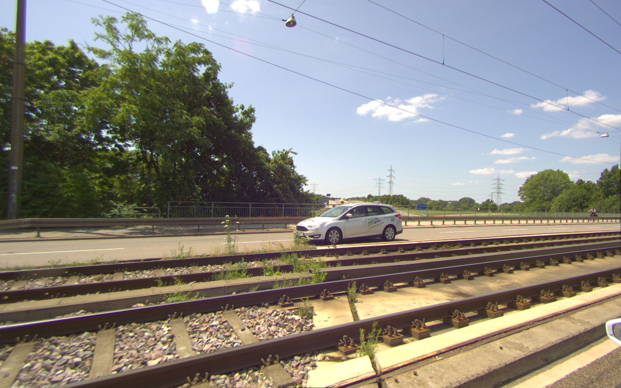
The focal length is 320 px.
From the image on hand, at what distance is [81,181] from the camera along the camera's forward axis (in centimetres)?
1616

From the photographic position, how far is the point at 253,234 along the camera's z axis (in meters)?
14.5

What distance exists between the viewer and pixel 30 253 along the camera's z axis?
8.80 metres

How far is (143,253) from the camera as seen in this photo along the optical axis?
29.1 feet

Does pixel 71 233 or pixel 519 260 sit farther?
pixel 71 233

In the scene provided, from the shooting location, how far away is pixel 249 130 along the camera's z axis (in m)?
24.0

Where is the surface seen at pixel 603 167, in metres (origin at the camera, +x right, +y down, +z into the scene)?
(61.26, -5.79, 67.20)

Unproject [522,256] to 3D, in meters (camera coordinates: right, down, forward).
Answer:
(5.05, 1.40, 7.66)

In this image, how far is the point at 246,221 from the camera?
1638 centimetres

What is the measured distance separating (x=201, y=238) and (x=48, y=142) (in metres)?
13.7

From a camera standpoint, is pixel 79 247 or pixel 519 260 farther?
pixel 79 247

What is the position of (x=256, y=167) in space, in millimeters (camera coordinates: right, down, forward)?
(-4323, -2160, 24649)

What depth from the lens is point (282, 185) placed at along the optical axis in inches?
955

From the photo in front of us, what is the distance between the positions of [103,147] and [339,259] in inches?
947

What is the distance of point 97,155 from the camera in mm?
24694

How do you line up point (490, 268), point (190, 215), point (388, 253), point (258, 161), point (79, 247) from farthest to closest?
point (258, 161) → point (190, 215) → point (79, 247) → point (388, 253) → point (490, 268)

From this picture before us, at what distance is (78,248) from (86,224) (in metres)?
3.72

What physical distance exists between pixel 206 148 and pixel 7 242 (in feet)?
37.5

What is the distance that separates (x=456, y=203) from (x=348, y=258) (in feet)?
88.3

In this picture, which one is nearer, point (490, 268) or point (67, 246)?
point (490, 268)

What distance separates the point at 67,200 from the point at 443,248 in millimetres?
17177

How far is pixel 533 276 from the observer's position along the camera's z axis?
651cm

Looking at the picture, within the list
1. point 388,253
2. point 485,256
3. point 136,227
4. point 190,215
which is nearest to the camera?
point 485,256
